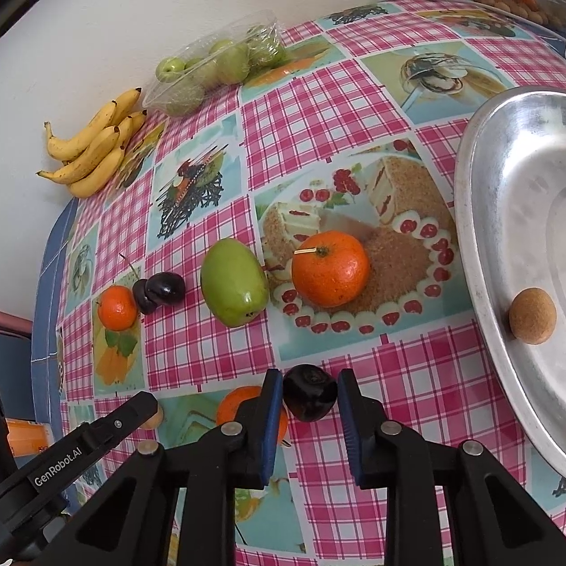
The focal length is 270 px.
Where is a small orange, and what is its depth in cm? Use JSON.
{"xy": [117, 308], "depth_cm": 18.8}
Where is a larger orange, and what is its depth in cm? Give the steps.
Location: (330, 268)
Edge pixels: (294, 287), (365, 251)
Apparent span = sqrt((365 - 294)^2 + (287 - 251)^2) = 80 px
Physical span ≈ 3.7 cm
Depth = focal length * physical span / apparent span = 270 * 3.7 / 80 = 12.5 cm
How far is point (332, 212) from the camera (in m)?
0.154
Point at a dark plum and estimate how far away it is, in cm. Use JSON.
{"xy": [309, 392], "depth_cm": 11.8}
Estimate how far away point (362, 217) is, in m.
0.146
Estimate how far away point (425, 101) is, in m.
0.143
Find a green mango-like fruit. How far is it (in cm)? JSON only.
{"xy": [232, 284], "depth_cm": 13.4}
